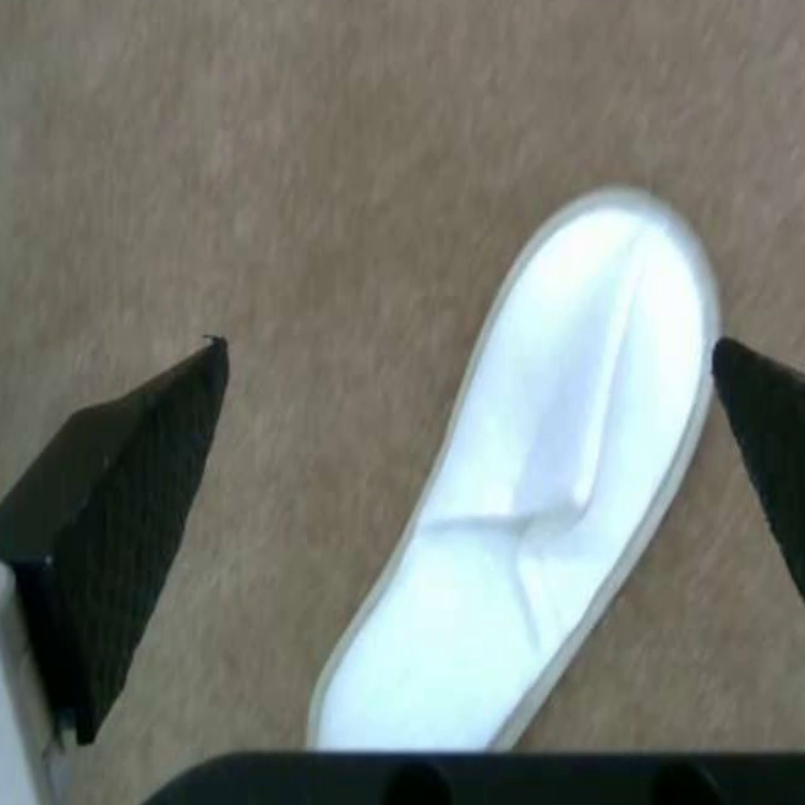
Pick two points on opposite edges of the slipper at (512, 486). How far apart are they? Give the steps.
Real span ≈ 12.3 cm
Edge pixels: (438, 452), (645, 548)
Span in the image = √((645 − 438)² + (548 − 452)²) = 228 px
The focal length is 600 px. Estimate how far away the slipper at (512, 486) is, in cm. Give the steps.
Depth = focal length × real span / span in the image = 600 × 12.3 / 228 = 32.4 cm
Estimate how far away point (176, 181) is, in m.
0.50
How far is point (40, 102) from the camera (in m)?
0.57
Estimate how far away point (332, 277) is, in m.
0.43
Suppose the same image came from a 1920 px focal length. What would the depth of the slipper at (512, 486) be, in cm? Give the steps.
Depth = focal length × real span / span in the image = 1920 × 12.3 / 228 = 103.6 cm
